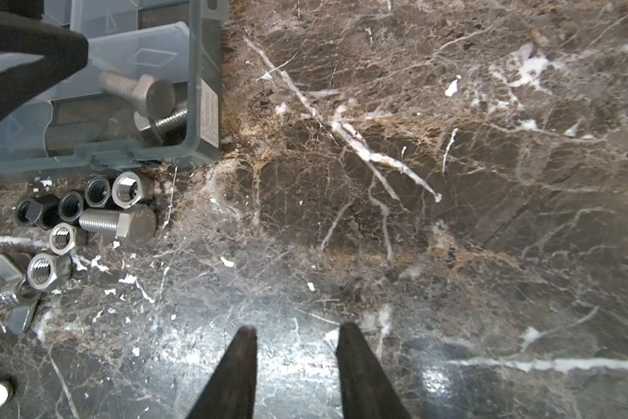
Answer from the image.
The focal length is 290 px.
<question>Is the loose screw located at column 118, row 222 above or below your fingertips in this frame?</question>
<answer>Above.</answer>
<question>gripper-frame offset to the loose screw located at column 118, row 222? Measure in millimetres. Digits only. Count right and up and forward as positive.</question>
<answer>(-114, -24, 95)</answer>
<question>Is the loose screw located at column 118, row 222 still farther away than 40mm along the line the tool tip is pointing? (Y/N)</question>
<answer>Y.</answer>
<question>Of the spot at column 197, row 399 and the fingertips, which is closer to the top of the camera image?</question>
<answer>The fingertips.</answer>
